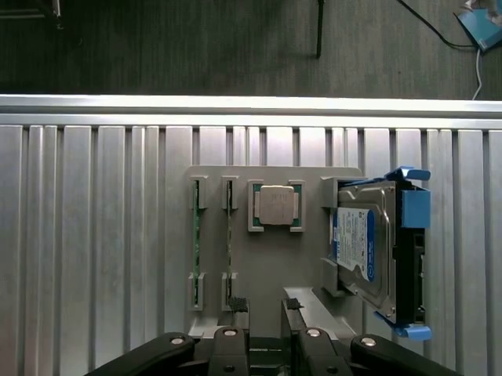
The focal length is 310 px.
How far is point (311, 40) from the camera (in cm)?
125.9
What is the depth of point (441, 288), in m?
0.374
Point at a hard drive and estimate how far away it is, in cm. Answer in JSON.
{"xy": [377, 252], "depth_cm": 23.9}
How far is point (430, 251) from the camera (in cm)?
37.5
